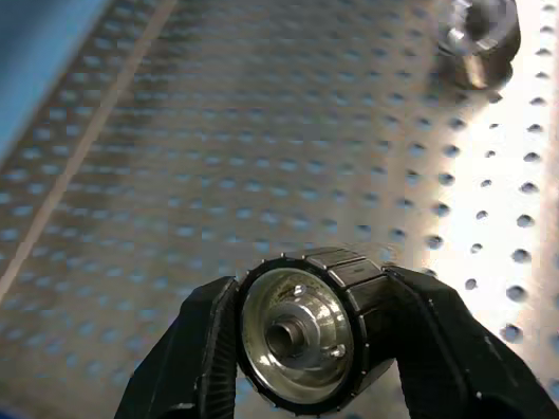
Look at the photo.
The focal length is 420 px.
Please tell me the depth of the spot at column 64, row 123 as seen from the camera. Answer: Somewhere near 11.2 in.
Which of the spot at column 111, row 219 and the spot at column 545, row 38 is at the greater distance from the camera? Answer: I'd go with the spot at column 111, row 219.
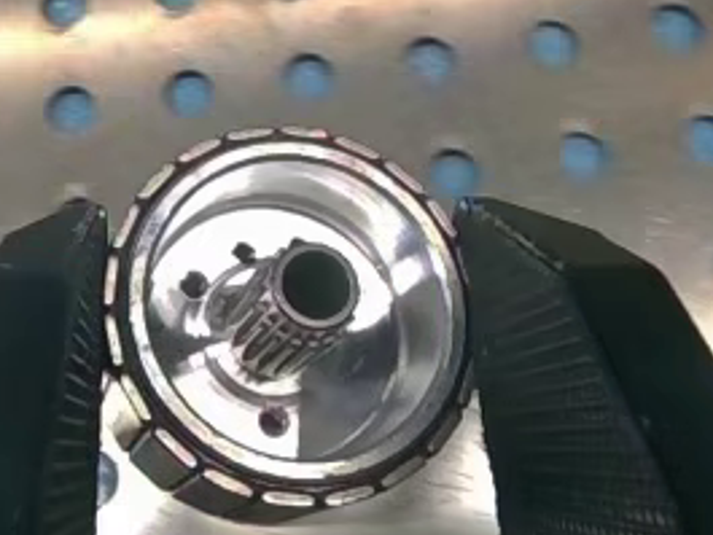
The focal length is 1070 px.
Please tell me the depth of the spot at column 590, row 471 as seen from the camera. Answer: Somewhere near 3.1 in.
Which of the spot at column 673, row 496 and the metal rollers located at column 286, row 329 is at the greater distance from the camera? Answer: I'd go with the metal rollers located at column 286, row 329.
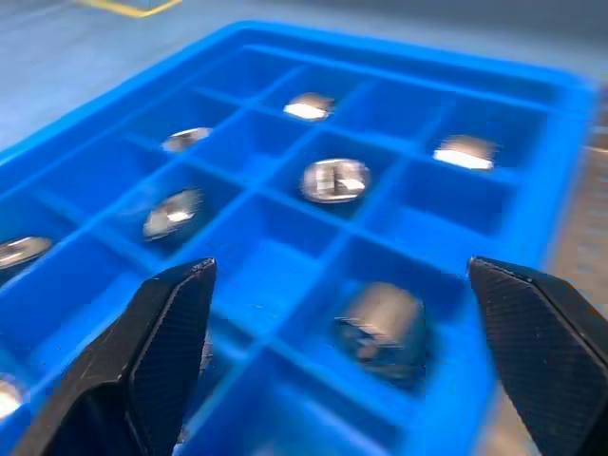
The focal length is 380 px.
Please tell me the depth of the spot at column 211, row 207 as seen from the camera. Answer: Somewhere near 7.9 in.
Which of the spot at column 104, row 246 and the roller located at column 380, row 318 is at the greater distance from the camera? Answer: I'd go with the spot at column 104, row 246.
